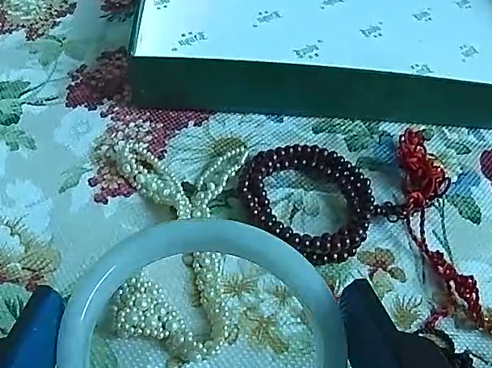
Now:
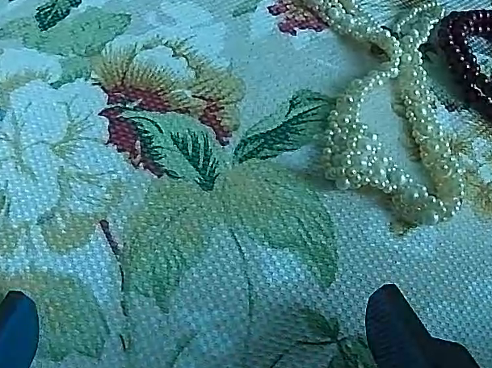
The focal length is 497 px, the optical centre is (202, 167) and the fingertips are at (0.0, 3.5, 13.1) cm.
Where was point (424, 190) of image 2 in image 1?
[190, 335]
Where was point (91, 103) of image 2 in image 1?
out of view
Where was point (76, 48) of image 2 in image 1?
out of view
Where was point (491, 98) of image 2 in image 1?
[278, 236]
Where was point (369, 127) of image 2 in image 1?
[154, 283]
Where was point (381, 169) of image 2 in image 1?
[154, 320]
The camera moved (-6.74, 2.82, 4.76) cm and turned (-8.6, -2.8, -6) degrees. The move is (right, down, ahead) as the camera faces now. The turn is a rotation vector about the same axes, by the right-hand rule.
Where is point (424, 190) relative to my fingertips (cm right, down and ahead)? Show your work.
Same point in image 1: (190, 335)
Lens distortion: too large to triangulate
Depth by eye ≈ 13.7 cm
Right of the camera ≈ 6.6 cm
Down from the camera ≈ 0.7 cm
Offset = (right, down, depth) - fingertips = (6.6, 0.7, 13.7) - (0.0, 3.5, 13.1) = (6.6, -2.8, 0.6) cm
Is that point where the fingertips would close? no
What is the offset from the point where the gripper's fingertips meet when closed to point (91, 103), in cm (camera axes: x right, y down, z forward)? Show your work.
Same point in image 1: out of view, so can't triangulate
Depth by eye ≈ 15.7 cm
Right of the camera = (x - centre x) × depth / focal length = (91 - 202) × 15.7 / 497 = -3.5 cm
Down from the camera = (y - centre y) × depth / focal length = (103 - 167) × 15.7 / 497 = -2.0 cm
Offset = (right, down, depth) - fingertips = (-3.5, -2.0, 15.7) - (0.0, 3.5, 13.1) = (-3.5, -5.5, 2.6) cm
Is that point where the fingertips would close? no
